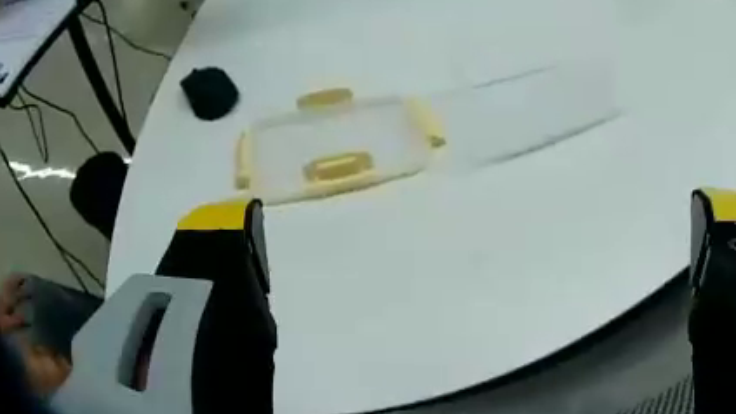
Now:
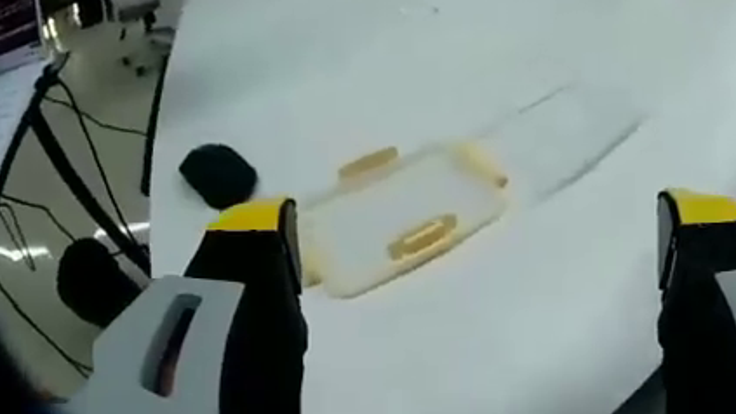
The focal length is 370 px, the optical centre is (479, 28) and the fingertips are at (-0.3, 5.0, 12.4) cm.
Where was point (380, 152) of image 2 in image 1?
[334, 90]
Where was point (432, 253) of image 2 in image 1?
[348, 186]
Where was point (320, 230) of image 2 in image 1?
[264, 149]
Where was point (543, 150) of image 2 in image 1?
[493, 122]
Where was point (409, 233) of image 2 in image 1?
[323, 160]
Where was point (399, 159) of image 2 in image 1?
[352, 101]
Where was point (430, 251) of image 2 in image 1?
[346, 183]
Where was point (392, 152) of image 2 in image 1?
[346, 93]
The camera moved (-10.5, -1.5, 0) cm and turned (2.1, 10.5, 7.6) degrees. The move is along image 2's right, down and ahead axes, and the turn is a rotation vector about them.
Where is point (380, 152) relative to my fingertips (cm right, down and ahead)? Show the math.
In image 1: (334, 90)
Lens distortion: small
Without the rotation = (334, 90) rotated by (-2.1, -10.5, -7.6) degrees = (259, 136)
Shift in x = 259 - 380 = -121 px
Pixels from centre = 259 - 479 = -220 px
Depth = (focal length · move right - pixels from centre · move ahead) / shift = (370 · (-10.5) - (-220) · 0) / (-121) = (-3885 - 0) / (-121) = -3885 / (-121) = 32.1 cm
Right of the camera ≈ -9.2 cm
Down from the camera ≈ 11.5 cm
From the fingertips = (right, down, depth) - fingertips = (-9.2, 11.5, 32.1) - (-0.3, 5.0, 12.4) = (-8.9, 6.5, 19.7) cm
Between the fingers? no
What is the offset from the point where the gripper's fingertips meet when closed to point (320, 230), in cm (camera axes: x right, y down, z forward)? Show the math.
In image 1: (264, 149)
Lens distortion: too large to triangulate
Estimated depth ≈ 26.2 cm
Right of the camera ≈ -13.7 cm
Down from the camera ≈ 17.4 cm
From the fingertips = (right, down, depth) - fingertips = (-13.7, 17.4, 26.2) - (-0.3, 5.0, 12.4) = (-13.4, 12.4, 13.8) cm
Between the fingers? no
